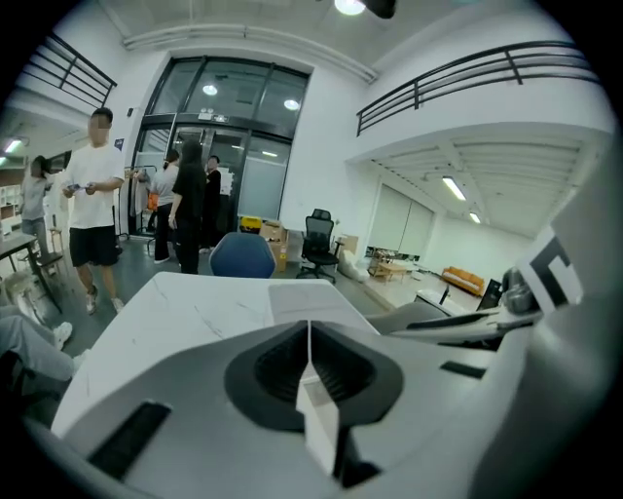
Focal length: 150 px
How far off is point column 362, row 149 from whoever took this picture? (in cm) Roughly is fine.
Somewhere near 237 centimetres.
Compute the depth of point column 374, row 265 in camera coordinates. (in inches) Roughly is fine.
Looks like 155 inches.
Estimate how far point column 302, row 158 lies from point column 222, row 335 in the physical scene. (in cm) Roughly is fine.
About 315 centimetres.
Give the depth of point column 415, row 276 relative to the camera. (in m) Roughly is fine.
The camera is 4.29 metres from point column 415, row 276.
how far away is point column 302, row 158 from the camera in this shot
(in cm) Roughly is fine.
About 267 centimetres from the camera.
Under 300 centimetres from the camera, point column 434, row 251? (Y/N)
N
